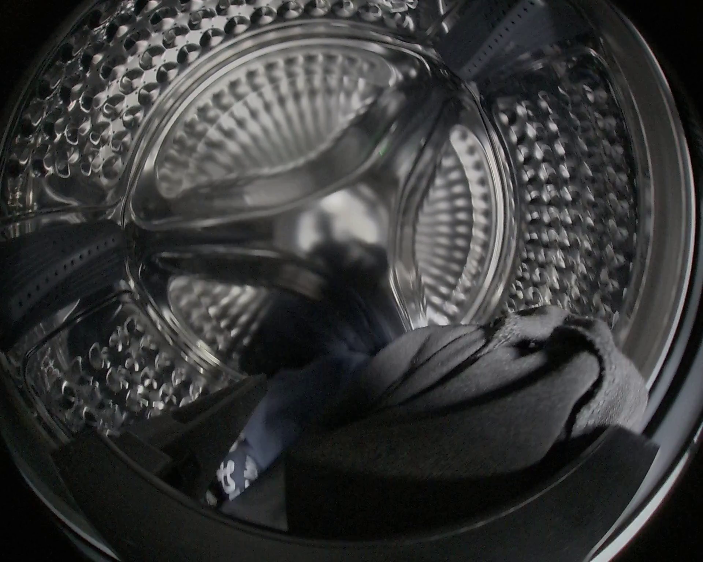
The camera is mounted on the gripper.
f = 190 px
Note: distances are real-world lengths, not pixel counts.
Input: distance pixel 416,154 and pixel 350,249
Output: 11.7 cm.
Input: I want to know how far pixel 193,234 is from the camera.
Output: 15.4 cm.
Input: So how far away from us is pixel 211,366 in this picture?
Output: 21.4 cm.
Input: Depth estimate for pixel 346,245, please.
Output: 17.7 cm.
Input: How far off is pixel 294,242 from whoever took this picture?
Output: 16.9 cm.
